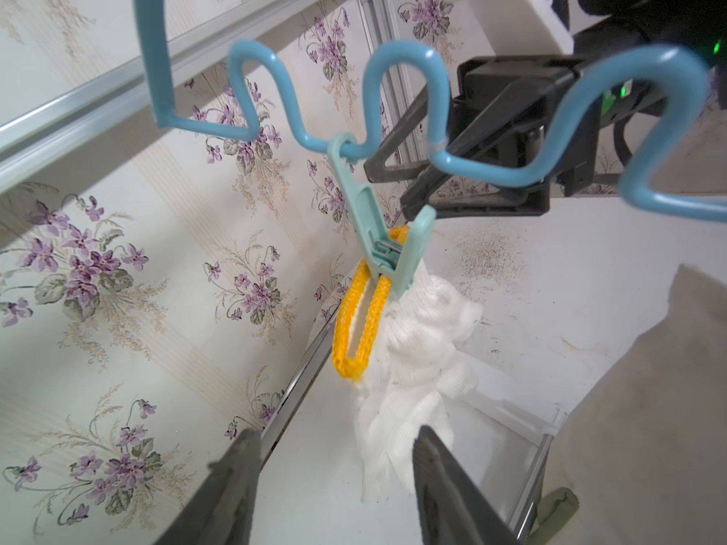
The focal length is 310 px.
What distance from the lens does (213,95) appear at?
0.339 metres

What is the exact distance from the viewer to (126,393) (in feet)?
0.985

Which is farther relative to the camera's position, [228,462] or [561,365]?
[561,365]

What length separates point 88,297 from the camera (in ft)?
0.877

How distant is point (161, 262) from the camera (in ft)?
1.041

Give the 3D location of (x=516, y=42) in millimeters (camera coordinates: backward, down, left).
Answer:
(-173, -117, -82)

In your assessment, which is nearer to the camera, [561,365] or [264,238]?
[561,365]

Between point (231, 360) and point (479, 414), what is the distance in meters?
0.309

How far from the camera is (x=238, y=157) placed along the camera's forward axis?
37.6cm

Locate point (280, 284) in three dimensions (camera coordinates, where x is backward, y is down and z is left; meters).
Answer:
(-0.458, 0.017, 0.129)

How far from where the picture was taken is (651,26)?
0.169 m

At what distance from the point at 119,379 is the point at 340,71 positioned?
1.648ft

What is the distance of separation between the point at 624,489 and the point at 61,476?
446mm

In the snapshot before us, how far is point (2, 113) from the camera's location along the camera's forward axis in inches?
8.23

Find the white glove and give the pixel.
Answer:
(416, 358)

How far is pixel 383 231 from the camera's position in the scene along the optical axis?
0.157 m

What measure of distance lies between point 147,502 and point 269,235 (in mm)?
327

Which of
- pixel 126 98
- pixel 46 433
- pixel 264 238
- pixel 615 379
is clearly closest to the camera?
pixel 615 379
